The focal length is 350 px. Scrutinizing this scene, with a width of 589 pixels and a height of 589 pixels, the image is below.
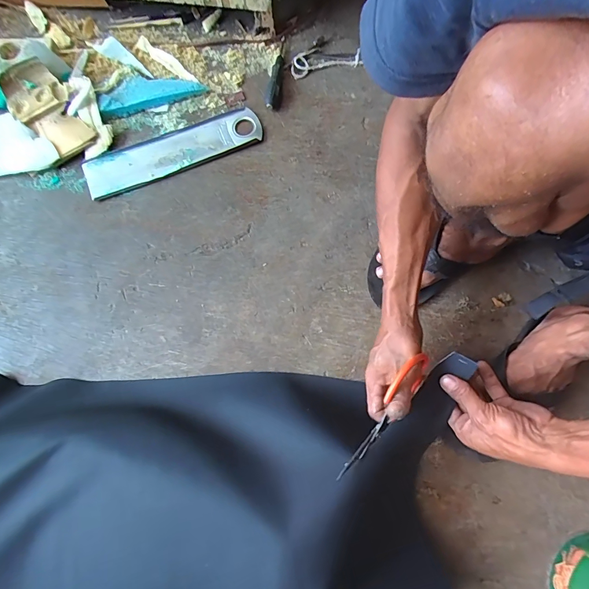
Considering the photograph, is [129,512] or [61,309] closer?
[129,512]

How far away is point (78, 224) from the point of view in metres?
0.585

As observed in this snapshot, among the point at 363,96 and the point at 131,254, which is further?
the point at 363,96

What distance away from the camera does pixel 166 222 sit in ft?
1.919

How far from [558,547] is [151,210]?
0.778 meters

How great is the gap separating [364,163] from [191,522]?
57.0 cm

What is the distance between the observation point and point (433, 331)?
552 millimetres

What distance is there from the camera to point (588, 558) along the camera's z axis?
1.481 ft

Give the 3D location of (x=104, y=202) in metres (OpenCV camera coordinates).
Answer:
(-0.314, -0.152, 0.586)

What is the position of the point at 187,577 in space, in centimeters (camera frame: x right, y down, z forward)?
(-11.2, 29.5, 37.1)

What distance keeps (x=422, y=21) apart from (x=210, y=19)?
23.16 inches

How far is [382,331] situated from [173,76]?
0.575m

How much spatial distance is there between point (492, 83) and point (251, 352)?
0.445 metres

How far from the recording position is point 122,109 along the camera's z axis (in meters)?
0.605

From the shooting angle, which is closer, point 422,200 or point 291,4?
point 422,200

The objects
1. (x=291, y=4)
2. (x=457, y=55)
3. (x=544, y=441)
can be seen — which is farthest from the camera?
(x=291, y=4)

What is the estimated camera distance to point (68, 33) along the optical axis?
64.7 centimetres

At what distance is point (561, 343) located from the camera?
46.1 cm

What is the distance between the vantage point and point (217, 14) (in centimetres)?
64.1

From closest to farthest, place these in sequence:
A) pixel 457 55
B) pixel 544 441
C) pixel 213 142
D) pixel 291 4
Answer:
1. pixel 457 55
2. pixel 544 441
3. pixel 213 142
4. pixel 291 4

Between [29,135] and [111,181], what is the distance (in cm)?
15.2

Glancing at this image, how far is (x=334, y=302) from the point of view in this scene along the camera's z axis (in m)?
0.558

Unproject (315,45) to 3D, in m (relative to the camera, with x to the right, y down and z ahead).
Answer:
(0.039, -0.456, 0.651)
